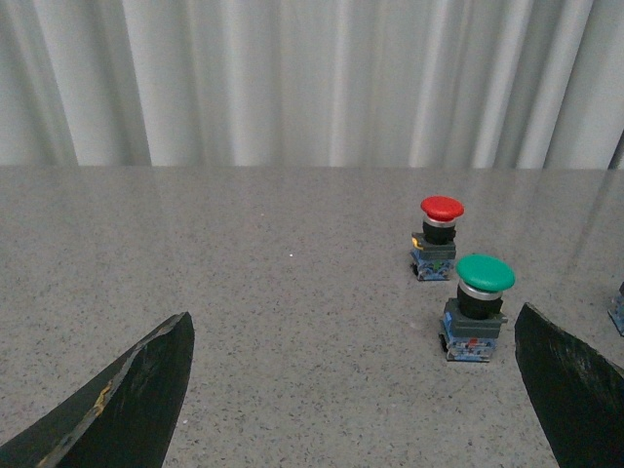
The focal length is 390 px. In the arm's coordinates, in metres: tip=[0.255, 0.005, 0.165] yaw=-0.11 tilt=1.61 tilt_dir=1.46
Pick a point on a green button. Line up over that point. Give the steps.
Green button: at (482, 272)
Spot straight below the gripper: below the image
Error right in the image ≈ 0.102 m
Error up in the image ≈ 0.132 m
Image right, in the arm's axes = (cos(yaw), sin(yaw)) = (cos(-0.11), sin(-0.11)) = (0.994, -0.110)
Image up, in the arm's axes = (-sin(yaw), cos(yaw)) = (0.110, 0.994)
Move = error right · image right + error up · image up = 0.102 · (0.994, -0.110) + 0.132 · (0.110, 0.994) = (0.116, 0.120) m
Target = tip + move = (0.255, 0.005) + (0.116, 0.120) = (0.371, 0.125) m
Distance to move = √(0.116² + 0.120²) = 0.167 m
Already lined up (within 0.02 m)? 0.167 ≥ 0.02, so no
